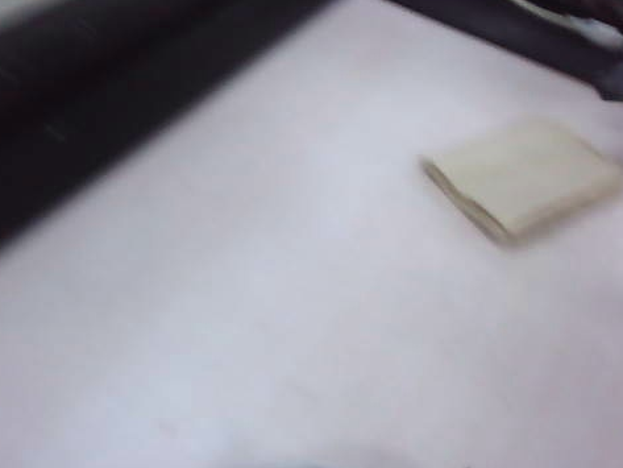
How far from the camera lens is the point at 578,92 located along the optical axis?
304 mm

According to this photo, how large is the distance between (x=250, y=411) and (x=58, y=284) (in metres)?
0.08

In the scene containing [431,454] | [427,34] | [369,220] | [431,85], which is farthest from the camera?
[427,34]

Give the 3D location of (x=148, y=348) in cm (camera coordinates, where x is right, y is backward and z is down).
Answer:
(-5.0, -18.1, 3.5)

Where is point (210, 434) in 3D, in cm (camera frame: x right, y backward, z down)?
(-2.9, -16.6, 5.7)

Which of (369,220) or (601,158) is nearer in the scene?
(369,220)

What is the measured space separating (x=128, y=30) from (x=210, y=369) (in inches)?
5.01

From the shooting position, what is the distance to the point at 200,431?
166 mm

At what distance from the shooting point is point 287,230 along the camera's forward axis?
220mm

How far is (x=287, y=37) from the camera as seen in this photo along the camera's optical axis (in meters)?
0.30

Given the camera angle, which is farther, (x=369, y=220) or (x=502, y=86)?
(x=502, y=86)

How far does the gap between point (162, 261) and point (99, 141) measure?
0.05m

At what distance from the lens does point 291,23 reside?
302 millimetres

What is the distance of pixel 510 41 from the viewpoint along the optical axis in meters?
0.32

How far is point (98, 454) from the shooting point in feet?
0.52

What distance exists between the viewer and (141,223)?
212mm

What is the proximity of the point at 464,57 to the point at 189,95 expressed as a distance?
0.14 m

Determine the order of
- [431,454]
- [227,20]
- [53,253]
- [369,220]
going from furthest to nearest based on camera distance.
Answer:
[227,20] → [369,220] → [53,253] → [431,454]

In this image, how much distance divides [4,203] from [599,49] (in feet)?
0.97

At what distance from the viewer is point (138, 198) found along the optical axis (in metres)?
0.22

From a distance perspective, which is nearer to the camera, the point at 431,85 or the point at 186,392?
the point at 186,392

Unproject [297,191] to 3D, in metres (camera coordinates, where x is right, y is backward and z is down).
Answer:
(-0.006, -0.234, -0.016)

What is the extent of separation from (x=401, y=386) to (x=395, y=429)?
0.01 metres
